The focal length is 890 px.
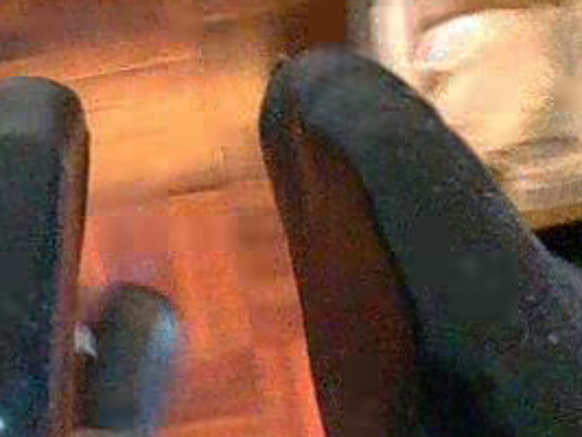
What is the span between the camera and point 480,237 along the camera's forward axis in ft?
0.221

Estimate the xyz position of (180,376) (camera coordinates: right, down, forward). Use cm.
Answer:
(-8.6, 12.2, 67.8)

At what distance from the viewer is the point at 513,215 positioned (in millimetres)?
72

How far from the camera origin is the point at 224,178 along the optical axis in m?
0.681

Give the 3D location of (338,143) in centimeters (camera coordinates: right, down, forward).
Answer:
(0.4, -0.6, 7.6)

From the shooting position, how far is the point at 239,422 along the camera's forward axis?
68.6cm

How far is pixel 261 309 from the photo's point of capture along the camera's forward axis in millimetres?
683

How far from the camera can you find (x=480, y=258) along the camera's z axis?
0.216ft

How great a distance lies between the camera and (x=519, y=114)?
1.654 ft

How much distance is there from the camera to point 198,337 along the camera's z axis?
68.2 centimetres

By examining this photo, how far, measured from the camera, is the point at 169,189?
26.60 inches

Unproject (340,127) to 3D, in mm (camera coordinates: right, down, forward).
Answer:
(4, -8, 77)
